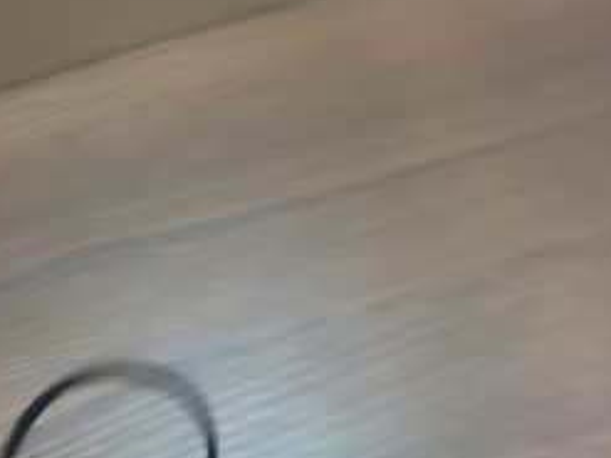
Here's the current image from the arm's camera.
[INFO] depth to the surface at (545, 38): 64.9 cm
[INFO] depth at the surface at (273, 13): 65.3 cm
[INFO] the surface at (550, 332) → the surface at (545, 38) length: 23.4 cm
